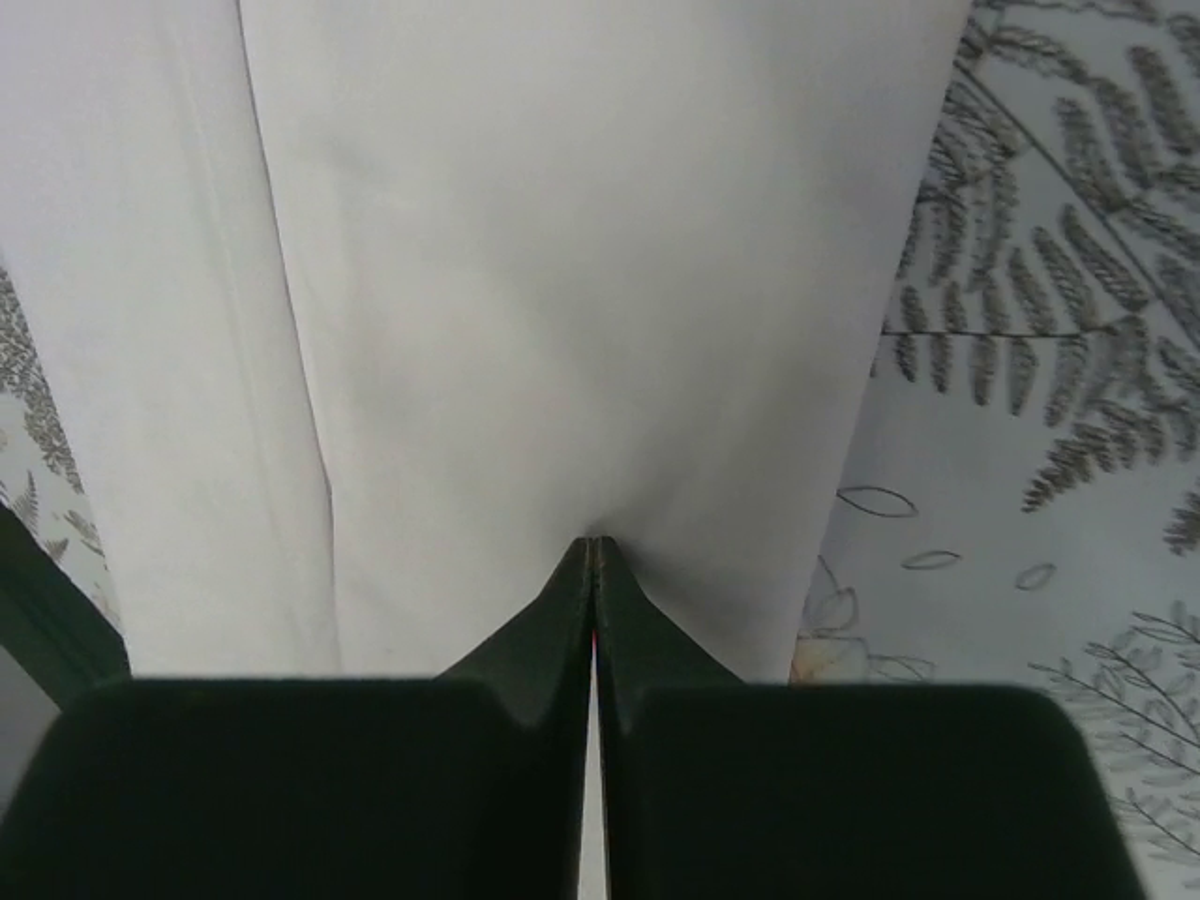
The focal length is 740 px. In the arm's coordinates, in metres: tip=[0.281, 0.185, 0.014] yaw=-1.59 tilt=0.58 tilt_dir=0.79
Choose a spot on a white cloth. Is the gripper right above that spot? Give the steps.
White cloth: pixel (600, 282)
Where the gripper would land: (600, 544)
Error right in the picture: about 0.001 m
Error up in the picture: about 0.055 m
Picture right, in the arm's axes = (cos(yaw), sin(yaw)) = (cos(-1.59), sin(-1.59)) = (-0.019, -1.000)
Picture up, in the arm's axes = (-sin(yaw), cos(yaw)) = (1.000, -0.019)
Move = error right * picture right + error up * picture up = 0.001 * (-0.019, -1.000) + 0.055 * (1.000, -0.019) = (0.055, -0.002) m
Goal = tip + move = (0.281, 0.185) + (0.055, -0.002) = (0.336, 0.183) m
Distance to move = sqrt(0.055^2 + (-0.002)^2) = 0.055 m
Lined up (within 0.02 m)? 0.055 >= 0.02, so no
